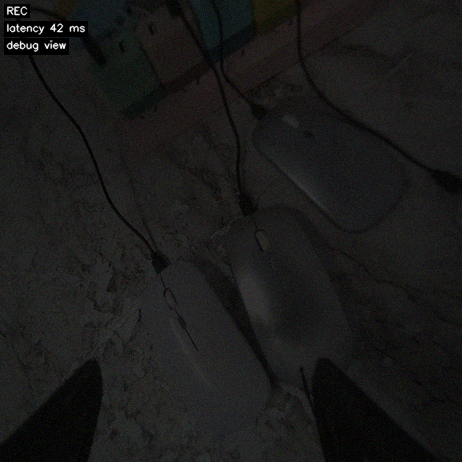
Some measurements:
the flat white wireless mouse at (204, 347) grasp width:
5.5 cm
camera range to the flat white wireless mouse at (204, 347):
16.5 cm
